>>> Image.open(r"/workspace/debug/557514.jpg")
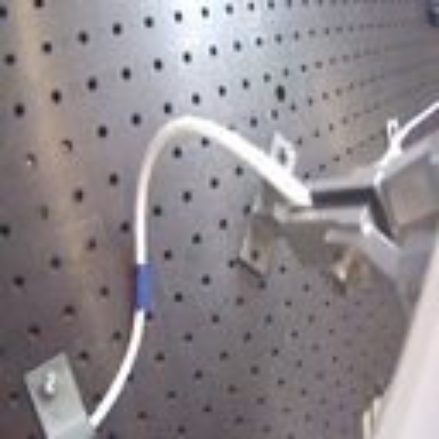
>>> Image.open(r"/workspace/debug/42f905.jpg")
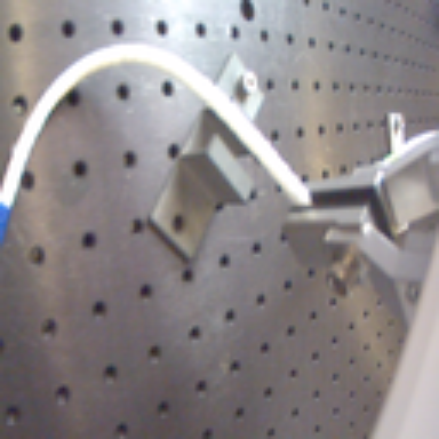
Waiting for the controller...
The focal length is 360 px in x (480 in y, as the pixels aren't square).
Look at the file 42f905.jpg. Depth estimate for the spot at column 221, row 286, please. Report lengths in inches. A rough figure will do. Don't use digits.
Eight inches.
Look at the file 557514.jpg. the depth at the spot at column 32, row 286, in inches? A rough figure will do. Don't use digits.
Eight inches.
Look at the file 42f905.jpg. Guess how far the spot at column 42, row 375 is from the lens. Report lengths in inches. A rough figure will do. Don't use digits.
Six inches.
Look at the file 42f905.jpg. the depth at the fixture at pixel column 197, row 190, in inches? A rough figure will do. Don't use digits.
Seven inches.
